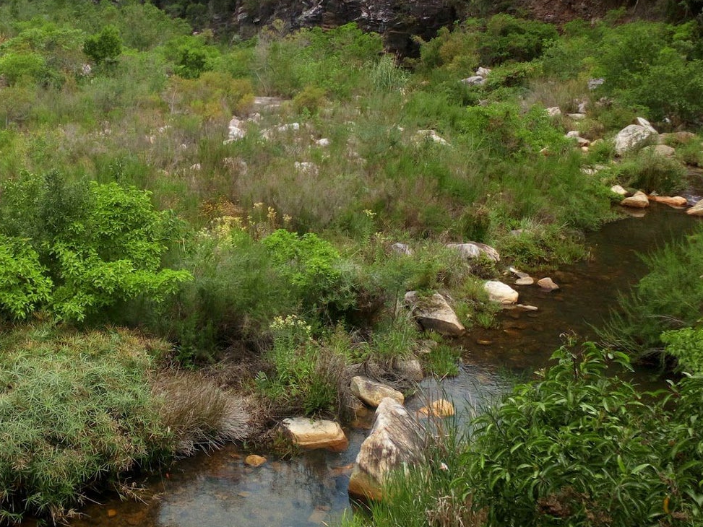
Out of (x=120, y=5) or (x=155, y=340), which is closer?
(x=155, y=340)

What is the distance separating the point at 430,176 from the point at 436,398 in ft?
15.5

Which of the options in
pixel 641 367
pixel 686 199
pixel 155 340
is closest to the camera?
pixel 155 340

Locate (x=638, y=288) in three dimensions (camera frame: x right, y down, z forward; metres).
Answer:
(2.93, 0.23, 8.25)

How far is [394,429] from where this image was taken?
5.53 m

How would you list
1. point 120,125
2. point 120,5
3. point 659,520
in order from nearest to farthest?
point 659,520, point 120,125, point 120,5

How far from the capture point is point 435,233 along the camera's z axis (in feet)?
33.4

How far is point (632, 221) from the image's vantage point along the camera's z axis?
40.3 feet

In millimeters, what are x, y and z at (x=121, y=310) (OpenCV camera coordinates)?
(-2119, 431, 6247)

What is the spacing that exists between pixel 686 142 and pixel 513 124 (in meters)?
4.68

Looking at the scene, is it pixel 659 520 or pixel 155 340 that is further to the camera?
pixel 155 340

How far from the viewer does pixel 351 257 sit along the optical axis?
8.41 metres

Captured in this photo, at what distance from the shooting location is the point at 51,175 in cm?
614

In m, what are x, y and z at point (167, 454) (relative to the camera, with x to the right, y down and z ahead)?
(-1.48, 1.52, 5.57)

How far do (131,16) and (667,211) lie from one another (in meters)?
19.2

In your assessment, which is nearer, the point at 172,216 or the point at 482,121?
the point at 172,216

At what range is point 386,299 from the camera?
7.68m

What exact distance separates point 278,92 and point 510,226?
291 inches

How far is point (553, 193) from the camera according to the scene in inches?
459

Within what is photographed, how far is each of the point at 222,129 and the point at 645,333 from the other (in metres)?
6.64

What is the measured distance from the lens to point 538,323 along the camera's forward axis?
28.2 feet

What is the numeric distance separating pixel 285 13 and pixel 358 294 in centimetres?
2943

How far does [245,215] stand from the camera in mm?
9129
